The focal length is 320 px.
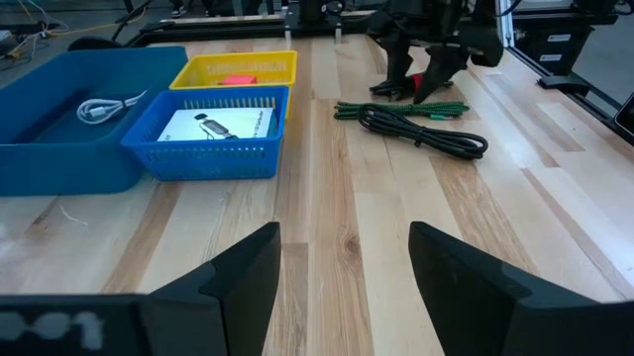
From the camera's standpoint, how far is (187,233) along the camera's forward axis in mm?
288

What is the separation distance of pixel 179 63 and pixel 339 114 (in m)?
0.253

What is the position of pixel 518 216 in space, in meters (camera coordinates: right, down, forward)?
(0.183, 0.032, 0.293)

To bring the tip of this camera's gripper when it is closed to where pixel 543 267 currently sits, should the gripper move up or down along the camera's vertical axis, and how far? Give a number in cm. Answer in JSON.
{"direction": "down", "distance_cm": 5.0}

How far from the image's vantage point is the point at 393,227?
0.943 ft

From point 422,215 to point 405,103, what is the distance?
217mm

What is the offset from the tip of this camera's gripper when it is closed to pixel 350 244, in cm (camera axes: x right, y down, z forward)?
(1.6, 3.5, 16.5)

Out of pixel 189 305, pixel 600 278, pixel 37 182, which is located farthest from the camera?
pixel 37 182

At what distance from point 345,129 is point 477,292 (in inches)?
14.00

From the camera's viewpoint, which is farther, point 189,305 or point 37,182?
point 37,182

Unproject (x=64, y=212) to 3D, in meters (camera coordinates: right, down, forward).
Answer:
(-0.251, 0.031, 0.313)

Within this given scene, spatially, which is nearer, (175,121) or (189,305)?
(189,305)

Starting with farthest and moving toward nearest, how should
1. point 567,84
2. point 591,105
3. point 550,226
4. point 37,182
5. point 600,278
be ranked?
1. point 567,84
2. point 591,105
3. point 37,182
4. point 550,226
5. point 600,278

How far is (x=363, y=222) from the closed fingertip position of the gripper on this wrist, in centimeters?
18.6

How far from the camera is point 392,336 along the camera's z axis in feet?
0.708

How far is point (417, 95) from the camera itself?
44.6 centimetres

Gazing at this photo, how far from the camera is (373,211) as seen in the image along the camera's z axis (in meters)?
0.303

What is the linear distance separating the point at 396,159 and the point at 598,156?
0.737 feet

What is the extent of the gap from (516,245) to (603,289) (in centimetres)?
6.1

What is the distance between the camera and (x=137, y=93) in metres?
0.502

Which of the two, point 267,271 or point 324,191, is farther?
point 324,191

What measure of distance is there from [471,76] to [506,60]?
0.346 feet

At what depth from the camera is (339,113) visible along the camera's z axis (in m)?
0.425

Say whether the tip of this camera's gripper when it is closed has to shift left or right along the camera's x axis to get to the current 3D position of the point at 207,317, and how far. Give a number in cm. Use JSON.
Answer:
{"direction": "left", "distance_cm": 2.9}

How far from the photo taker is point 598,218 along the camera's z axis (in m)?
0.288

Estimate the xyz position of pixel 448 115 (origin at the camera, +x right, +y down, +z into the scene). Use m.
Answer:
(0.170, -0.087, 0.423)

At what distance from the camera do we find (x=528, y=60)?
559mm
